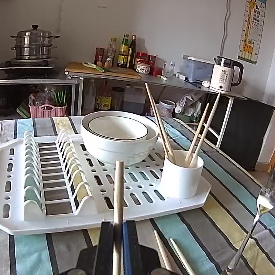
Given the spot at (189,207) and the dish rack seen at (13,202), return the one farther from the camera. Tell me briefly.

The spot at (189,207) is further.

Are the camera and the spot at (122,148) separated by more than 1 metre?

No

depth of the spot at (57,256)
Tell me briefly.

0.250 metres from the camera.

